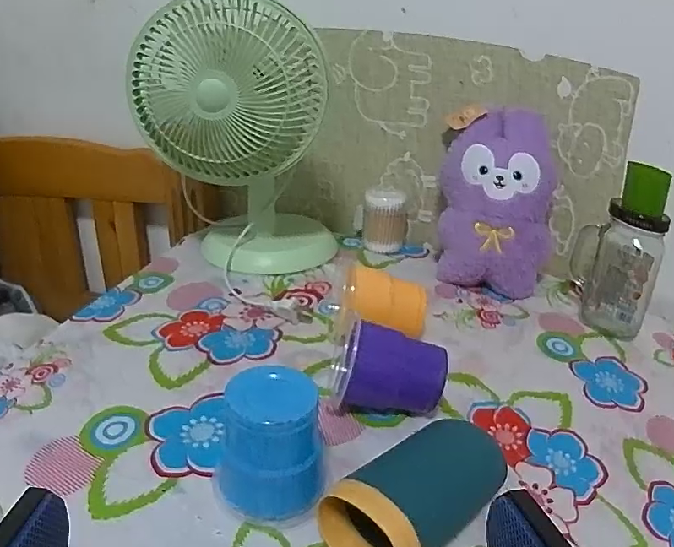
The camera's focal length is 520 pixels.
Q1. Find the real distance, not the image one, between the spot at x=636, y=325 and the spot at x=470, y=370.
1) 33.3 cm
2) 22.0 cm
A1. 2

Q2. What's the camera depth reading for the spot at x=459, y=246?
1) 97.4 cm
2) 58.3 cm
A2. 2

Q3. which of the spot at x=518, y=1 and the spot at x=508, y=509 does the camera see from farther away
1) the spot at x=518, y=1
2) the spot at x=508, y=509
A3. 1

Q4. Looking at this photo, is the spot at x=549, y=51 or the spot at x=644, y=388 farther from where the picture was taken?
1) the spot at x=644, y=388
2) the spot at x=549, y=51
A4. 2

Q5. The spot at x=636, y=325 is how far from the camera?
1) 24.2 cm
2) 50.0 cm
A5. 2

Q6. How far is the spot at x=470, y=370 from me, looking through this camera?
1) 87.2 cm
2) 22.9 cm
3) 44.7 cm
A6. 3

